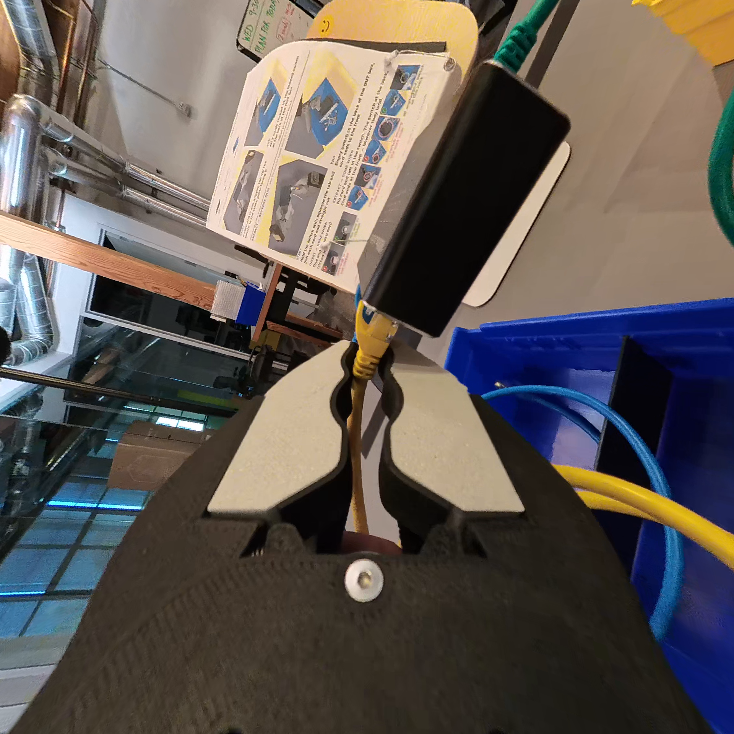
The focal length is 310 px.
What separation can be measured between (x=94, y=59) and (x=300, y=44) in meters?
4.62

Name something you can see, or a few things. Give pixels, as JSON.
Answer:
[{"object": "yellow cord", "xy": [357, 457]}]

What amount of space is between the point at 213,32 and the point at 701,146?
506.3cm

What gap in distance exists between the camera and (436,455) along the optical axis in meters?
0.07

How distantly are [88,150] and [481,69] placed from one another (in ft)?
13.36

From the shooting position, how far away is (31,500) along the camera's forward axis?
418.6 cm

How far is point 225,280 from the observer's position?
3.80 meters

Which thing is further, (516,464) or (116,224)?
(116,224)

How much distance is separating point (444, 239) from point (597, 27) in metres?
0.58

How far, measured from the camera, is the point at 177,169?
12.030 ft

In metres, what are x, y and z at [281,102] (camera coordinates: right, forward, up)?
(-0.121, 0.437, 0.375)

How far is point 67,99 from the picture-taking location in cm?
297.2

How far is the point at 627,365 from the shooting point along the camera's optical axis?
0.677ft

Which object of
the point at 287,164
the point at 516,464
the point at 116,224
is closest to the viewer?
the point at 516,464

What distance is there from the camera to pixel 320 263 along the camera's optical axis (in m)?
0.43

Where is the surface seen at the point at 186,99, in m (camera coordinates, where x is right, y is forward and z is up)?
(-2.048, 3.492, 3.028)

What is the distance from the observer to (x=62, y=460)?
15.177 ft

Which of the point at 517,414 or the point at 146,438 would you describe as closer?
the point at 517,414
